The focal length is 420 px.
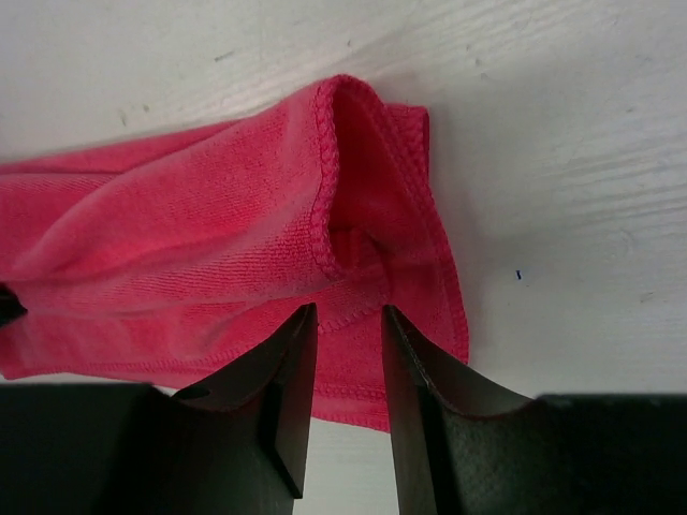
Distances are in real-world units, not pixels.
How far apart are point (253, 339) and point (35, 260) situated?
0.121 metres

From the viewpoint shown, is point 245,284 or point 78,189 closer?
point 245,284

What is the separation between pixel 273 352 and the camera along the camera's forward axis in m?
0.098

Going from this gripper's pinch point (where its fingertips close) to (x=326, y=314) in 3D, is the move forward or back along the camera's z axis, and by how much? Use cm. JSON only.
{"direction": "forward", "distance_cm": 3.0}

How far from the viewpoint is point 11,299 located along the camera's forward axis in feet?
0.811

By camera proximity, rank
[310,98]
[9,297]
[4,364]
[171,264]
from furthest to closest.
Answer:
[4,364], [9,297], [171,264], [310,98]

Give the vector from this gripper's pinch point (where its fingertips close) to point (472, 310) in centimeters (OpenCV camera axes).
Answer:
(5.0, 0.1, 2.2)

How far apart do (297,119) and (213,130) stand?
57 millimetres

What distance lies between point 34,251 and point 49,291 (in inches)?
1.15

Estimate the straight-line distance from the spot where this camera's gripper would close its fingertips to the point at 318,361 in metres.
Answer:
0.053

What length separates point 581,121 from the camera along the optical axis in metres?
0.132

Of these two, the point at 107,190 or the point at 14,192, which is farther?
the point at 14,192

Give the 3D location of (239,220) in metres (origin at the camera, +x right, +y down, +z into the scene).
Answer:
(-0.043, -0.017, 0.161)

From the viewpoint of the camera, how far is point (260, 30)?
0.505 feet

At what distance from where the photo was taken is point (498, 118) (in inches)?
5.50

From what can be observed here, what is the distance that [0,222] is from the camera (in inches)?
8.40

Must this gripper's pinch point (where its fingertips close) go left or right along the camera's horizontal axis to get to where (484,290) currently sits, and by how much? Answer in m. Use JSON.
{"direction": "right", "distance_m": 0.054}

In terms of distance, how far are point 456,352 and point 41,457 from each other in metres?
0.155

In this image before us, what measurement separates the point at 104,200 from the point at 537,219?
0.579ft

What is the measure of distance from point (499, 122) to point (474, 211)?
0.032 metres

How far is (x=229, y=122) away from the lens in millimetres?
168

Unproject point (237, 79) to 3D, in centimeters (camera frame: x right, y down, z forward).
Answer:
(-4.5, -7.2, 16.5)

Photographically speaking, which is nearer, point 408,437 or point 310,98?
point 408,437

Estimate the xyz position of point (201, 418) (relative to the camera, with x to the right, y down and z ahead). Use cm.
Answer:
(-1.6, 1.6, 4.3)

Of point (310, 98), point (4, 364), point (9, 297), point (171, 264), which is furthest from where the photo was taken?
point (4, 364)

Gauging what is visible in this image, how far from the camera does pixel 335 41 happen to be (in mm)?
147

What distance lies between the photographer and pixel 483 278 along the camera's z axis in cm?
16.4
